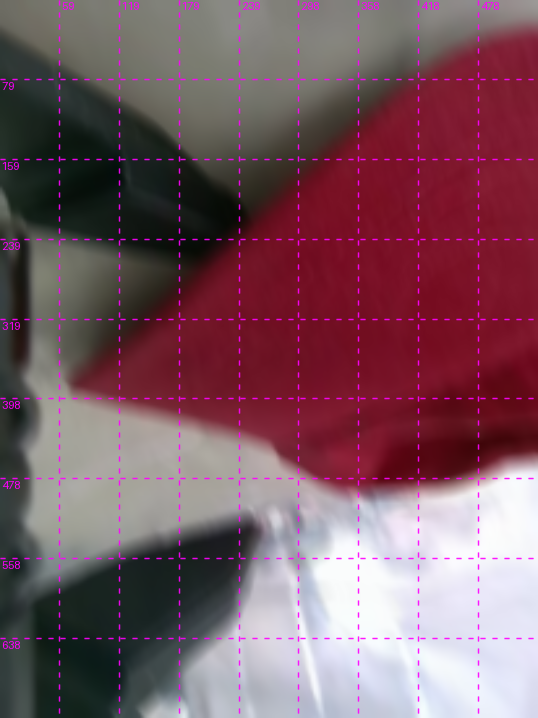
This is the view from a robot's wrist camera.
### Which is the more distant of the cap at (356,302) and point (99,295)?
Point (99,295).

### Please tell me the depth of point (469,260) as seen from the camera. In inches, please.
Approximately 3.1 inches.

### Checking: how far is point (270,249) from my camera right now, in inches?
Approximately 2.8 inches.

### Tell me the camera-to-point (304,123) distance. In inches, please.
Approximately 3.0 inches.

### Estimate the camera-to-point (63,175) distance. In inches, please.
Approximately 2.5 inches.

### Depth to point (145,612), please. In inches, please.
Approximately 2.7 inches.

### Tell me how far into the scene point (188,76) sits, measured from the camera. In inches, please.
Approximately 2.8 inches.

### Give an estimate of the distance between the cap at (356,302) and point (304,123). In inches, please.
Approximately 1.3 inches.

